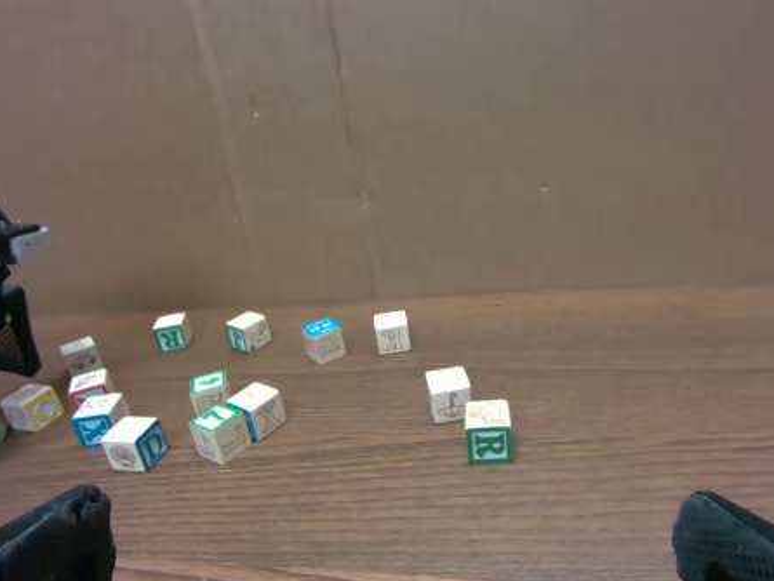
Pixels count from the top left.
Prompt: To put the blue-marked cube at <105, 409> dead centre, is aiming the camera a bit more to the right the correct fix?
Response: No.

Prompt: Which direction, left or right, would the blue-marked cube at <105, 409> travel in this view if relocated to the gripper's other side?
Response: Right.

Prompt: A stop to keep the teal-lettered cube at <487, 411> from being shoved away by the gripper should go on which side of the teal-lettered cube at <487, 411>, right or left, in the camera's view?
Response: Right.

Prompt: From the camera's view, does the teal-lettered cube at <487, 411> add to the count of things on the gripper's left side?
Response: No.

